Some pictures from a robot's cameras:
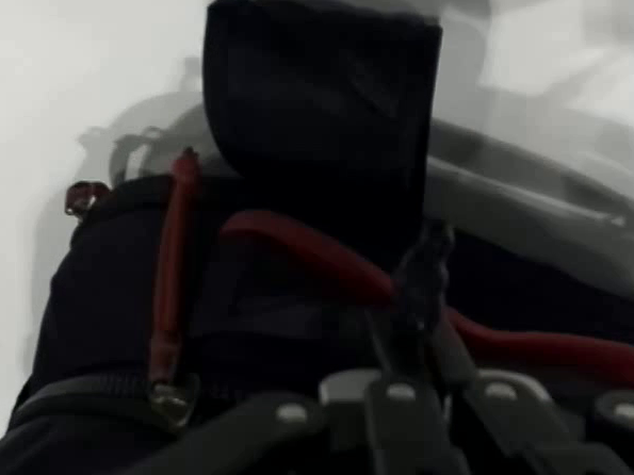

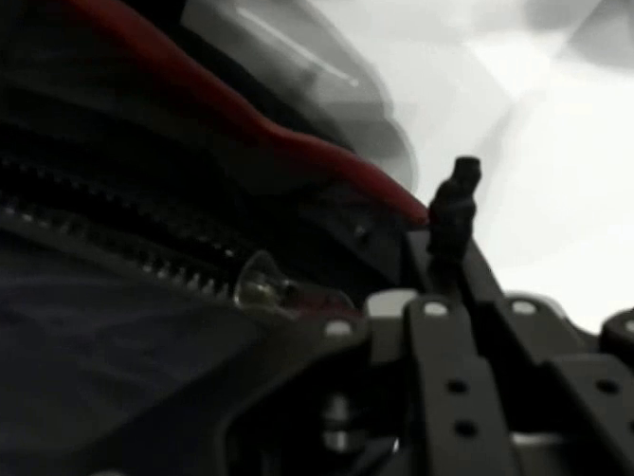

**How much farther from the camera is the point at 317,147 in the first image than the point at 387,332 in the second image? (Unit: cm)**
11.5 cm

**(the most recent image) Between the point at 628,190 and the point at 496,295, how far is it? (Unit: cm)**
24.6 cm

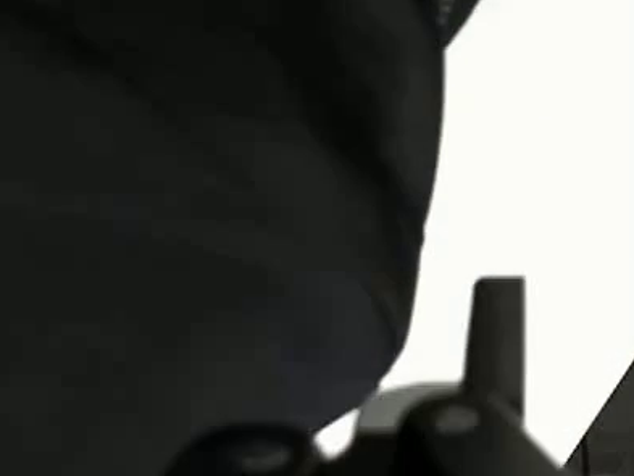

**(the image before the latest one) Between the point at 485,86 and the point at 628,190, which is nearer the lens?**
The point at 485,86

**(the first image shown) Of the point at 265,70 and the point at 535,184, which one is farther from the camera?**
The point at 535,184

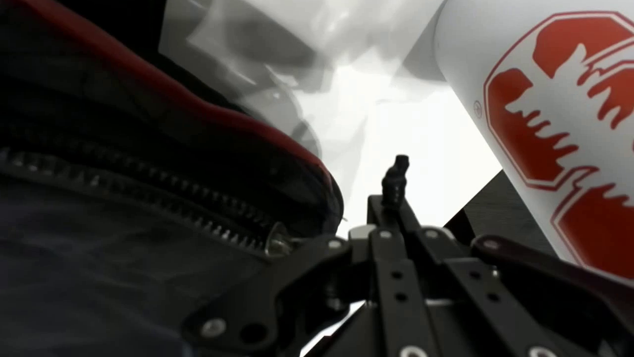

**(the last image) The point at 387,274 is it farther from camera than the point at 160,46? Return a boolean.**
False

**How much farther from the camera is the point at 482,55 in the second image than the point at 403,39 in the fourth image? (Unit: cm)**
4.9 cm

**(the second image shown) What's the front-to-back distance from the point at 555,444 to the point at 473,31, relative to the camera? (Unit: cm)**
18.0 cm

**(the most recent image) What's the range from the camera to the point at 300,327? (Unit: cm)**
10.7 cm

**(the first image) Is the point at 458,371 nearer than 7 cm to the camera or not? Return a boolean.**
False

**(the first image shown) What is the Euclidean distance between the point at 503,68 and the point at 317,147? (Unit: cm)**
6.6 cm

